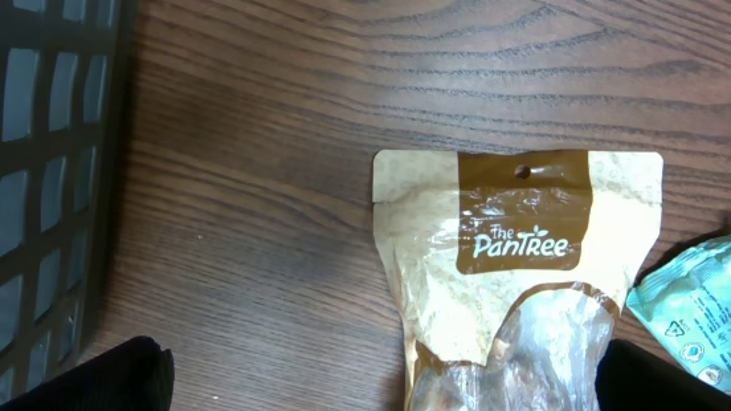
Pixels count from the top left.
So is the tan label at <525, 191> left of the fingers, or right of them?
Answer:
right
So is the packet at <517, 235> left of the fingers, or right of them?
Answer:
right
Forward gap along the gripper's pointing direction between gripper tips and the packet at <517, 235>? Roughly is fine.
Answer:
0.12m
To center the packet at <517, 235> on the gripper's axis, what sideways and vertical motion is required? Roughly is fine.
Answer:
right by 0.07m / down by 0.04m
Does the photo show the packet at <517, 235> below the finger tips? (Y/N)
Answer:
N
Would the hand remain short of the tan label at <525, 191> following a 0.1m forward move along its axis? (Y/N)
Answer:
Y
